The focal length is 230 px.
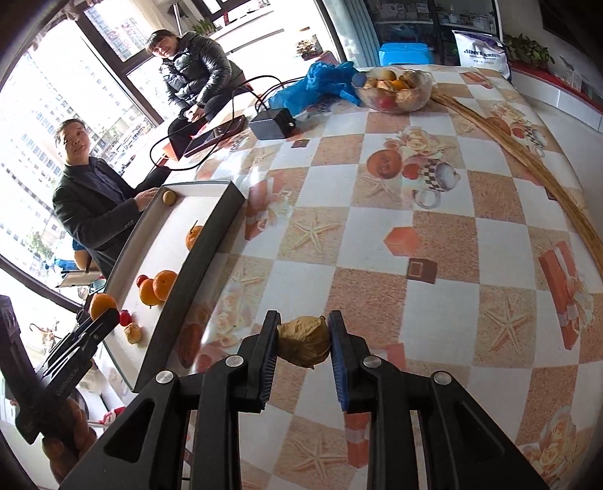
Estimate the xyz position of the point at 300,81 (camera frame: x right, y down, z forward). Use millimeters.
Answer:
(-5, -318, 335)

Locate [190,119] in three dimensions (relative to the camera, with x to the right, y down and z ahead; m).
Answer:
(-0.675, -0.820, 1.087)

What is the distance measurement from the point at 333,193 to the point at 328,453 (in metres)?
0.247

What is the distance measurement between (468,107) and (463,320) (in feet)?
1.062

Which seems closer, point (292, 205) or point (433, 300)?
point (433, 300)

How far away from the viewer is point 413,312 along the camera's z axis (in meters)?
0.161

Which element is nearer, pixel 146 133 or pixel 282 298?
pixel 282 298

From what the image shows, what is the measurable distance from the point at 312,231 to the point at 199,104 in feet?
4.316

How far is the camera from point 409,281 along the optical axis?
0.173 meters

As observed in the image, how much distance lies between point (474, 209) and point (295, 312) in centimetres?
19.5

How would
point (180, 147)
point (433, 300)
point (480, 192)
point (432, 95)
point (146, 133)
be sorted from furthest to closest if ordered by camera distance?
point (146, 133) > point (180, 147) > point (432, 95) > point (480, 192) > point (433, 300)

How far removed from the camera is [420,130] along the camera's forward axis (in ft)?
0.799

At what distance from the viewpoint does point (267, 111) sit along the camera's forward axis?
330 mm

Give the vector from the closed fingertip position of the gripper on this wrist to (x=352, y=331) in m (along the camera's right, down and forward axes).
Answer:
(0.037, 0.021, 0.043)

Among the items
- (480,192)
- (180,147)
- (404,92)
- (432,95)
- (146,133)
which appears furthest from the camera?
(146,133)

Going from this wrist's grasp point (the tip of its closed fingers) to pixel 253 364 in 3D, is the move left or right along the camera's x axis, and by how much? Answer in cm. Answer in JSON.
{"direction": "left", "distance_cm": 1.9}

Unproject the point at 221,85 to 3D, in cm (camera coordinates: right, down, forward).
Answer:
(-46.6, -97.6, 99.3)

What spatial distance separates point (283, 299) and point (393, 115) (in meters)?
0.293

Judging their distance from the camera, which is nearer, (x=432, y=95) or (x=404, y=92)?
(x=404, y=92)

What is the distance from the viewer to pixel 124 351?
25.5cm

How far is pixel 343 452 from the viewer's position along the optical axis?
0.128 meters

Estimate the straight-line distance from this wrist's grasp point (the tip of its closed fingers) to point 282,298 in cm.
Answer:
8.1

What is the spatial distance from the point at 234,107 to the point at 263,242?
1.640ft

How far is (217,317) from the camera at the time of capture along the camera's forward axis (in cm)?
22.4

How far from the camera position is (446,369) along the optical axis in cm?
13.1

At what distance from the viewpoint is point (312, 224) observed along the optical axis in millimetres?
234

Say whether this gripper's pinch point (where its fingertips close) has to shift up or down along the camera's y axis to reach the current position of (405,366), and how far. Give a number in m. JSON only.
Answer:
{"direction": "down", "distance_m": 0.043}
